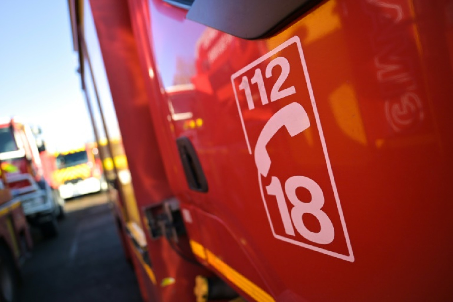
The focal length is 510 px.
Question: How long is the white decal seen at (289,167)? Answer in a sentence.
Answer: I'd guess 38.0 centimetres.

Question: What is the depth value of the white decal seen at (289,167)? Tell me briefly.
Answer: 98.6 centimetres, roughly.

